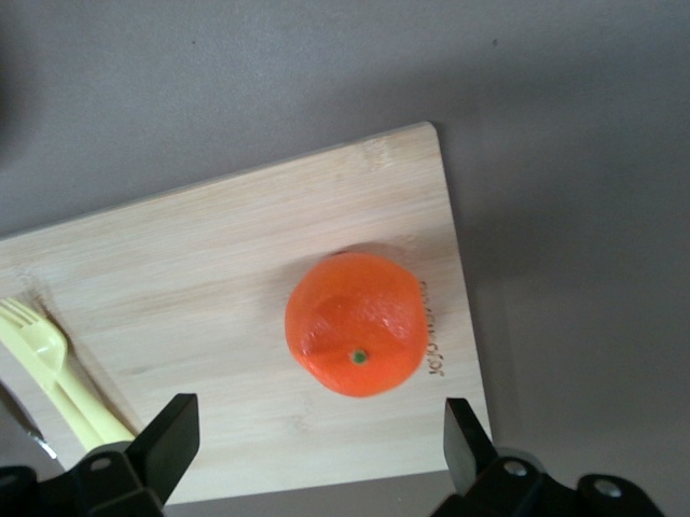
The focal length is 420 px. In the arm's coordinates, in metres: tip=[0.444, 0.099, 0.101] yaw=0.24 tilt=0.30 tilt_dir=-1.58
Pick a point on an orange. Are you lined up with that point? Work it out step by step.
Orange: pixel (356, 317)
Where the gripper would land: (332, 361)
Offset right in the picture ≈ 0.012 m
Offset up in the picture ≈ 0.024 m
Picture right, in the arm's axes = (cos(yaw), sin(yaw)) = (cos(0.24), sin(0.24)) = (0.971, 0.238)
Picture up, in the arm's axes = (-sin(yaw), cos(yaw)) = (-0.238, 0.971)
Move = offset right × picture right + offset up × picture up = 0.012 × (0.971, 0.238) + 0.024 × (-0.238, 0.971) = (0.006, 0.026) m
Target = tip + move = (0.444, 0.099) + (0.006, 0.026) = (0.450, 0.125) m
Length of the move = √(0.006² + 0.026²) = 0.027 m
Lined up (within 0.02 m)? 0.027 ≥ 0.02, so no
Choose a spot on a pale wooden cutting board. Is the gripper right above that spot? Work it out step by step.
Pale wooden cutting board: pixel (166, 288)
Where the gripper would land: (332, 361)
Offset right in the picture ≈ -0.107 m
Offset up in the picture ≈ 0.012 m
Picture right, in the arm's axes = (cos(yaw), sin(yaw)) = (cos(0.24), sin(0.24)) = (0.971, 0.238)
Picture up, in the arm's axes = (-sin(yaw), cos(yaw)) = (-0.238, 0.971)
Move = offset right × picture right + offset up × picture up = -0.107 × (0.971, 0.238) + 0.012 × (-0.238, 0.971) = (-0.107, -0.014) m
Target = tip + move = (0.444, 0.099) + (-0.107, -0.014) = (0.337, 0.085) m
Length of the move = √((-0.107)² + (-0.014)²) = 0.108 m
Lined up (within 0.02 m)? 0.108 ≥ 0.02, so no
